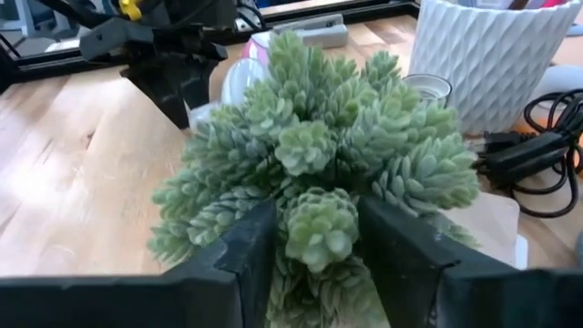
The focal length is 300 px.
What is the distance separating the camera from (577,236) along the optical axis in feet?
0.697

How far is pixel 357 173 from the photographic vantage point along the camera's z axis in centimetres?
11.0

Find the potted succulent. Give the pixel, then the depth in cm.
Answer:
(318, 173), 10.8 cm

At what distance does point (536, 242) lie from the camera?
21.2 centimetres

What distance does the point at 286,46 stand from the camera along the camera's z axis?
118 millimetres

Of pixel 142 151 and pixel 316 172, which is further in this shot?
pixel 142 151

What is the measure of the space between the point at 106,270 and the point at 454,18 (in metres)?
0.341

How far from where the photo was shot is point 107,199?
0.920 feet

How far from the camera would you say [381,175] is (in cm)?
10.8

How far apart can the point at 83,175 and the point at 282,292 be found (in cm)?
30.4

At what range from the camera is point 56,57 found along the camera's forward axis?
523 millimetres

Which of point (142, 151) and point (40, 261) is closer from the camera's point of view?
point (40, 261)

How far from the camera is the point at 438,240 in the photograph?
0.225ft

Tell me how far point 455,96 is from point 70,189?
387 mm

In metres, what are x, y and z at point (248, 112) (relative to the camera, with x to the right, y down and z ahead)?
(-0.016, -0.019, 0.114)

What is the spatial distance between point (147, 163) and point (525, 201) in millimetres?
354

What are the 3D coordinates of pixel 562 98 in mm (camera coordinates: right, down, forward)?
(249, -58, 267)

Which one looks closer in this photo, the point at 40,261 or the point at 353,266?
the point at 353,266
